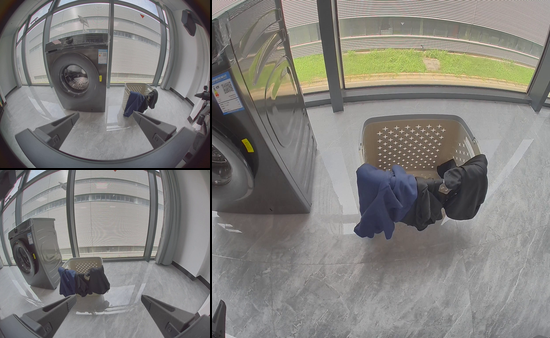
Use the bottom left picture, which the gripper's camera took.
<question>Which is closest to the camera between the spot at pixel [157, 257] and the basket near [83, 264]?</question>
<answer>The basket near [83, 264] is in front.</answer>
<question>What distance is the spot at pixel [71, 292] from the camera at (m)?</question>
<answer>It's roughly 0.518 m from the lens.</answer>
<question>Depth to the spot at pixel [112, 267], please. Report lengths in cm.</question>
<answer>About 118.9 cm from the camera.</answer>
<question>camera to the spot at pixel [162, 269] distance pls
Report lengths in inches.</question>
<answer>41.4 in.</answer>
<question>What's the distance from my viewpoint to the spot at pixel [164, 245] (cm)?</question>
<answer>That's 105.7 cm.</answer>
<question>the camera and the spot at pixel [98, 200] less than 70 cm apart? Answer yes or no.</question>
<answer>No</answer>
